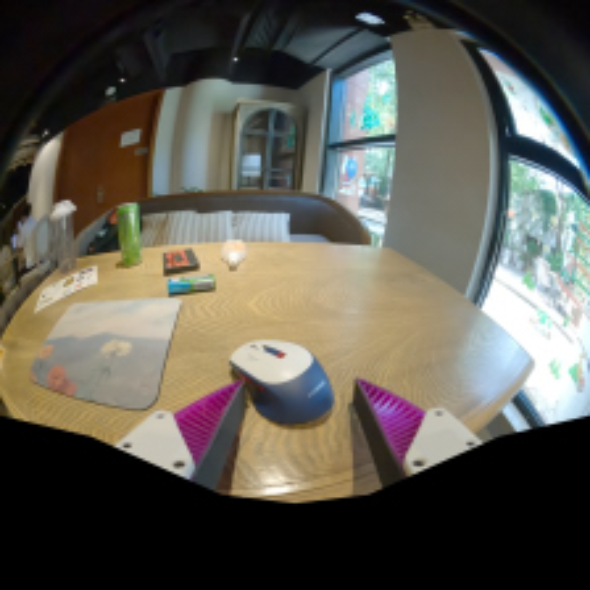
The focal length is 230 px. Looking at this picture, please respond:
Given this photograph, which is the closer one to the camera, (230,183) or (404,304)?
(404,304)

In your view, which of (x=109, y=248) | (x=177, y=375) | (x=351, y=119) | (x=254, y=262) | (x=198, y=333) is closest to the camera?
(x=177, y=375)

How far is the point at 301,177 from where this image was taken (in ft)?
8.315

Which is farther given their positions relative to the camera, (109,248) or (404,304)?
(109,248)

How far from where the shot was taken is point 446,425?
0.248 ft

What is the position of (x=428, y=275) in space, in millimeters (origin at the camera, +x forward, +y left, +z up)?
(559, -365, 53)

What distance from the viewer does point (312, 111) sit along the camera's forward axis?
2.079m

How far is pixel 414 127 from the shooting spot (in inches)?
36.06

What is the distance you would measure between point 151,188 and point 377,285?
9.905 ft

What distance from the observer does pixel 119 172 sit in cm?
202.3

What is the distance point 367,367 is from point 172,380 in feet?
0.708

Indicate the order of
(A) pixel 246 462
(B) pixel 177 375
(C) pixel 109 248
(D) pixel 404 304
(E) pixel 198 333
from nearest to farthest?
(A) pixel 246 462
(B) pixel 177 375
(E) pixel 198 333
(D) pixel 404 304
(C) pixel 109 248

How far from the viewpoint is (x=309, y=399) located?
0.169 m

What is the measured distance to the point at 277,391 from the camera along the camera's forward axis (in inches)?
6.59

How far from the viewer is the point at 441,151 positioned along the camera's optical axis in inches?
32.07

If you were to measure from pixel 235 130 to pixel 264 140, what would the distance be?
14.98 inches

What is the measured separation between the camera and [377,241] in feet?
5.706

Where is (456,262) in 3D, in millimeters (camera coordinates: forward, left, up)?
(887, -766, 153)

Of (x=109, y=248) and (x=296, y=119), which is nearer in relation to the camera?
(x=109, y=248)

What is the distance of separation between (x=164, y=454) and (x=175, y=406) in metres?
0.136

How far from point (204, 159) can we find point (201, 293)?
2.726 meters

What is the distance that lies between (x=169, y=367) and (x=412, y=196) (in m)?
1.340

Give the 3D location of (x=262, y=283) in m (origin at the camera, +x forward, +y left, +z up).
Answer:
(0.422, 0.061, 0.021)
